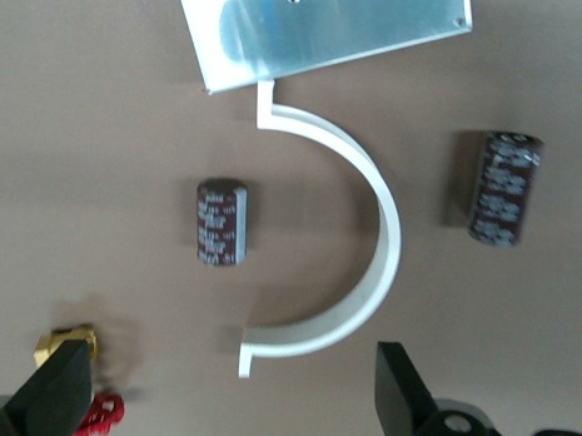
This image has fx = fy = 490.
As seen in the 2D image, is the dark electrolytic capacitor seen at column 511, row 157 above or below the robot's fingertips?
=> Above
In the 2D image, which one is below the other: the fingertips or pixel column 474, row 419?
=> Pixel column 474, row 419
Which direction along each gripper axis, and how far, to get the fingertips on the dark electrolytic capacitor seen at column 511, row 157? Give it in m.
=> Right 0.144m; up 0.068m; forward 0.104m
